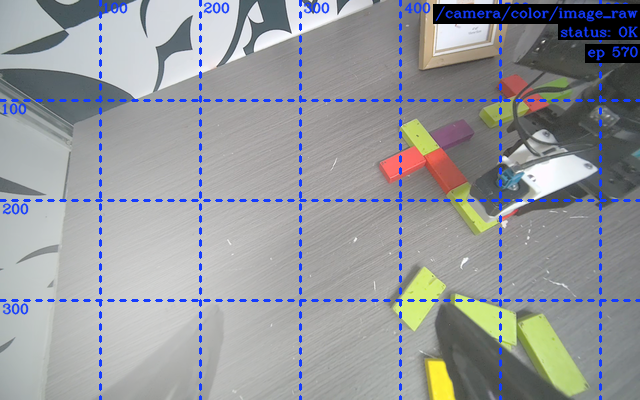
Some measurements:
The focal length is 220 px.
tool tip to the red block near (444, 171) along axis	22.4 centimeters
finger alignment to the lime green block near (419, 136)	Right: 14.0 centimeters, up: 0.6 centimeters
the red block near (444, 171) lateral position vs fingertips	Right: 16.3 centimeters
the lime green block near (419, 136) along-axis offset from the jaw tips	27.1 centimeters
